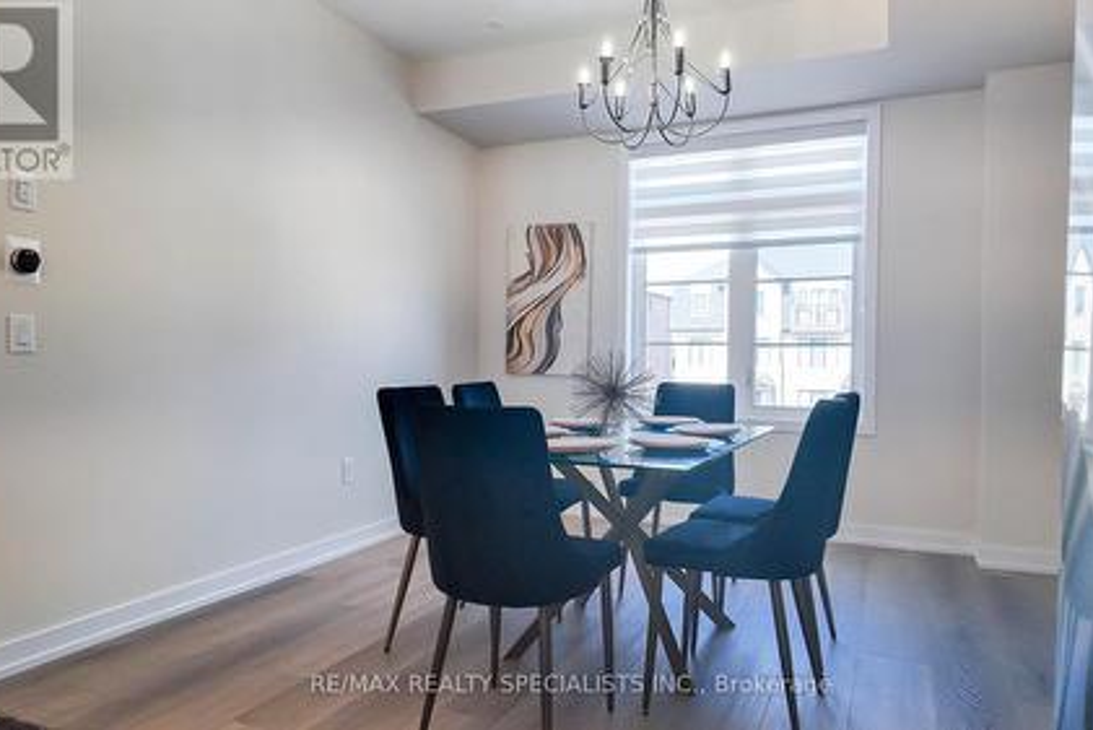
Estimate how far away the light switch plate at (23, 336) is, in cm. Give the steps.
Edges: (21, 313), (21, 354)
Actual size ≈ 13.5 cm
Apparent size = 354 - 313 = 41 px
Focal length ≈ 720 px
Distance = focal length * actual size / apparent size = 720 * 13.5 / 41 = 237.1 cm
